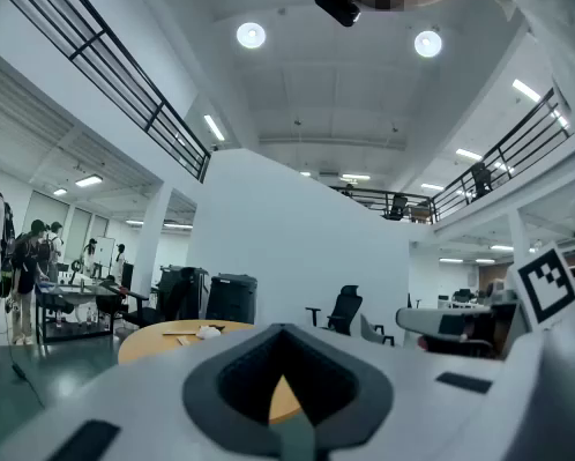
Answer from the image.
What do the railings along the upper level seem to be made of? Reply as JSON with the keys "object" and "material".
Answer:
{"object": "upper-level railings", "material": "metal"}
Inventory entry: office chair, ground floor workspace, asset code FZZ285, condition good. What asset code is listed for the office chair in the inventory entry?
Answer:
FZZ285
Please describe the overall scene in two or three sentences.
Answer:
This is a wide-angle view of a large, bright indoor space with a high ceiling, white walls and a railed upper level. There are tables and office chairs around the room, and several people are standing on the left side. Part of a dark gripper shows at the bottom of the view.
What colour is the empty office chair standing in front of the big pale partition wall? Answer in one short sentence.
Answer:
The office chair is black.
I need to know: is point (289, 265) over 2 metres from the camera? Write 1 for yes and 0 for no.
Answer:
1
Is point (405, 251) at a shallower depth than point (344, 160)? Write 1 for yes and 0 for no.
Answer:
1
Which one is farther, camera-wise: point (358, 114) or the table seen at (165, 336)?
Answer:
That's point (358, 114).
